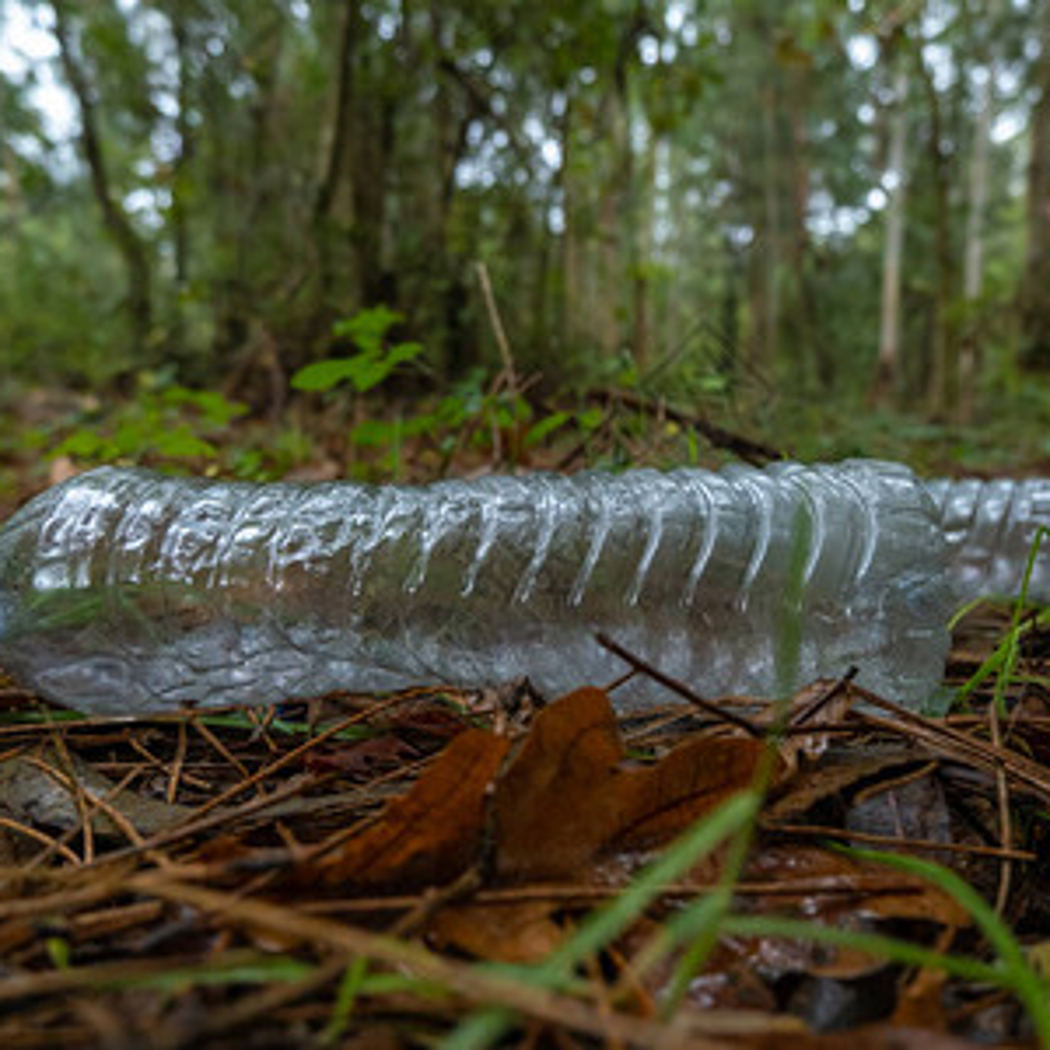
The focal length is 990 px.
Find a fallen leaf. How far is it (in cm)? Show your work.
Position in the image: (600, 792)
Edges: (495, 817), (761, 754)
Size in pixels = sqrt((761 - 495)^2 + (817 - 754)^2) = 273 px
Actual size: about 5.5 cm
Depth = focal length * actual size / size in pixels = 990 * 5.5 / 273 = 19.9 cm
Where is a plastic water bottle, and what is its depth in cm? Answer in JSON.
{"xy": [453, 589], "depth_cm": 33.4}
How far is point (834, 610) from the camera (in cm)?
32.7
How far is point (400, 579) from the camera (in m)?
0.333
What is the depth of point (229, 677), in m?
0.321
